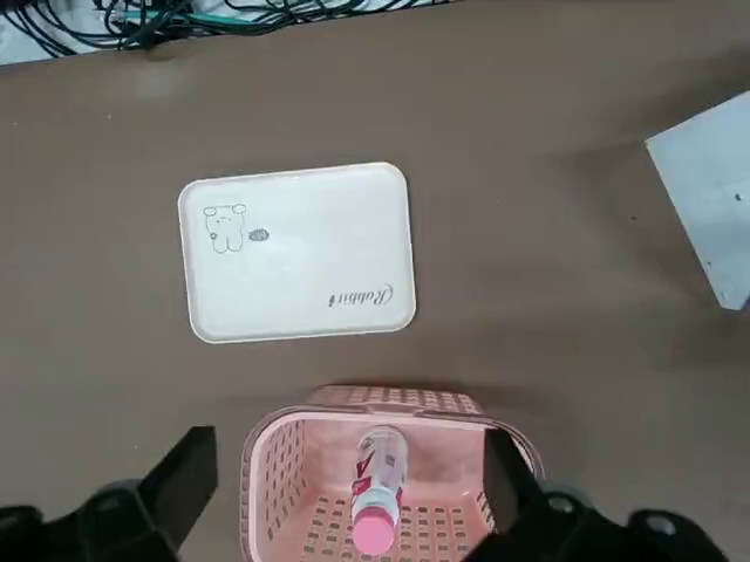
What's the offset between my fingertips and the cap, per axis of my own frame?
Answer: Right: 0.1 cm, then down: 20.8 cm, then forward: 23.8 cm.
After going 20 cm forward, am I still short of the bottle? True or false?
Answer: True.
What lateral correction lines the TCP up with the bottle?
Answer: Right: 0.7 cm.
